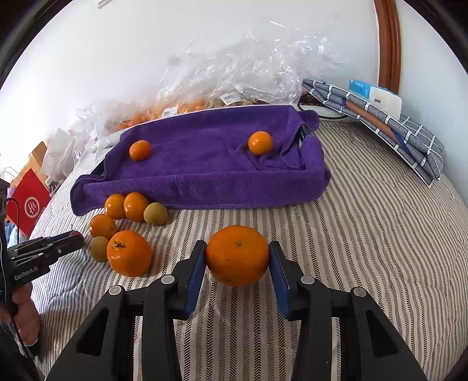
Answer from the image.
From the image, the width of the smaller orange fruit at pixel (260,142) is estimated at 31 millimetres.
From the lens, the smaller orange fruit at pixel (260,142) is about 213 millimetres away.
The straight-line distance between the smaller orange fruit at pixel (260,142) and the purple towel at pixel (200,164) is 84 millimetres.
